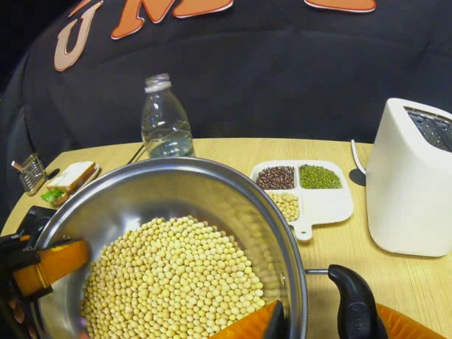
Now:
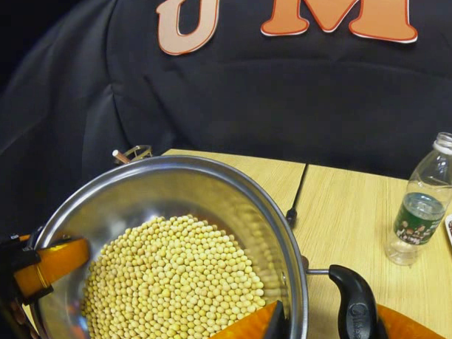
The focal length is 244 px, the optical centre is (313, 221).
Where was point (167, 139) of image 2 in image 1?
[66, 145]
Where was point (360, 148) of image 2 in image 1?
[200, 116]
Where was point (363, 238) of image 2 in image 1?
hidden
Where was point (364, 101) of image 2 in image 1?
[194, 72]
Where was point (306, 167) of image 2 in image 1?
[154, 144]
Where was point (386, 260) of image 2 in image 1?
hidden
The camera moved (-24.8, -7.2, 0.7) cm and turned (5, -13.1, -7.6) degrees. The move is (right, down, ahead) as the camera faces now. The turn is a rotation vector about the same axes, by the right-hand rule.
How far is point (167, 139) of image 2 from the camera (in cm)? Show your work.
Same point in image 1: (66, 145)
Lens distortion: too large to triangulate
Estimated depth ~ 67.1 cm
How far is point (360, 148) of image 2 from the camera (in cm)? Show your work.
Same point in image 1: (200, 116)
Lens distortion: too large to triangulate
Estimated depth ~ 60.8 cm
